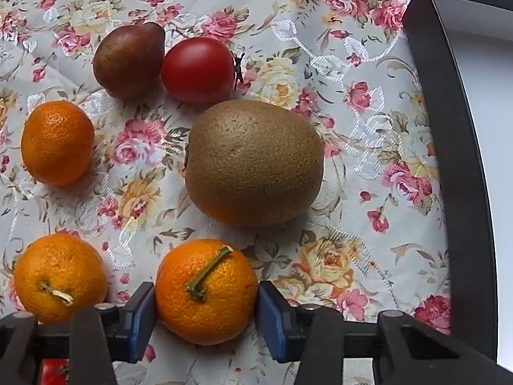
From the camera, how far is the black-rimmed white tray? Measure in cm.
The distance between the lens and the black-rimmed white tray is 15.1 centimeters.

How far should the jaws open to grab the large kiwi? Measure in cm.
The span of the large kiwi from edge to edge is 5.2 centimeters.

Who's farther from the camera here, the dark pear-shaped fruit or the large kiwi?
When the dark pear-shaped fruit and the large kiwi are compared by camera distance, the farther is the dark pear-shaped fruit.

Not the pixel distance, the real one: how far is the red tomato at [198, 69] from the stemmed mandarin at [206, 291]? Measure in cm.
The Euclidean distance from the red tomato to the stemmed mandarin measures 9.7 centimeters.

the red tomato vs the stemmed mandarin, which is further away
From the camera's viewpoint, the farther of the red tomato and the stemmed mandarin is the red tomato.

